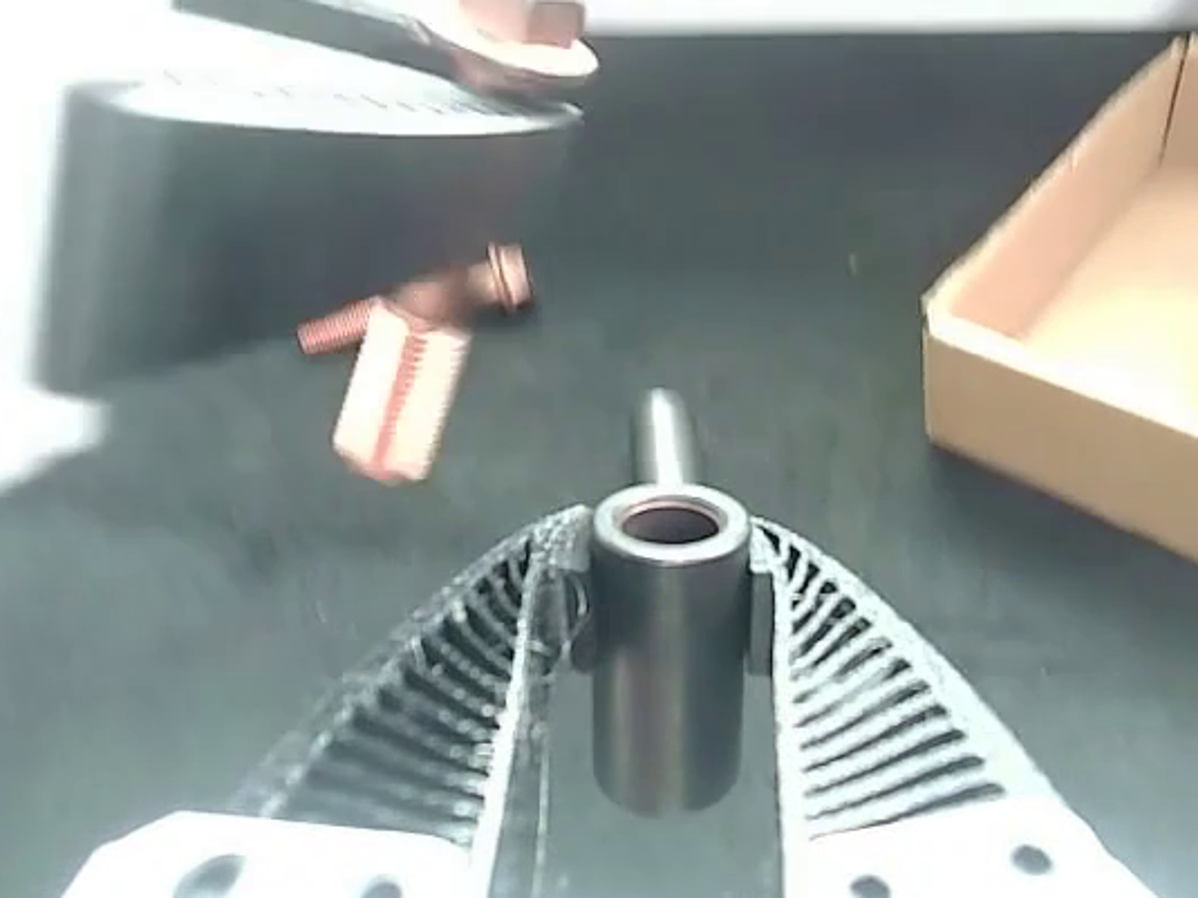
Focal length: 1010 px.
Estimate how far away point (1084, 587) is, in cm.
23.6
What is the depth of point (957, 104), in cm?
39.4
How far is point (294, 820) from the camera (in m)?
0.080
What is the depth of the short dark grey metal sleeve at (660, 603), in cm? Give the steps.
Actual span ≈ 1.9 cm
Edge pixels: (594, 603), (749, 603)
Span in the image = 749 - 594 = 155 px
Distance from the camera = focal length × actual span / span in the image = 1010 × 1.9 / 155 = 12.4 cm
